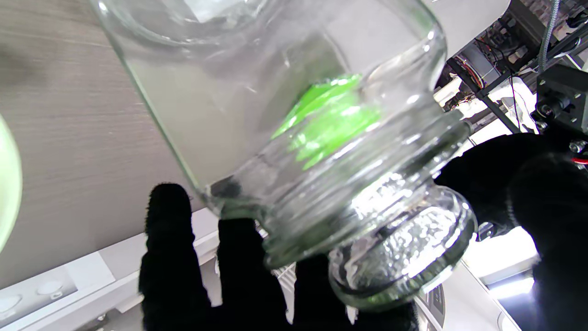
The point at (68,145): more than 10 inches from the lens or not?
A. Yes
B. No

B

Need depth of the point at (10,262) from the camera.
A. 14.7 inches
B. 10.4 inches

B

How far apart are the point at (10,262) and the point at (489,71) in real space, point to point?
A. 101.2 inches
B. 157.8 inches

A

Can you tell how far the point at (47,210) is from the camera?
A. 53.4 inches
B. 29.6 inches
C. 16.4 inches
D. 9.1 inches

D

Where along the depth axis is the point at (29,23), counting from the camera?
A. 4.3 inches
B. 7.1 inches
C. 2.6 inches

A

the point at (489,315) or the point at (489,71) nearer to camera
A. the point at (489,71)
B. the point at (489,315)

B

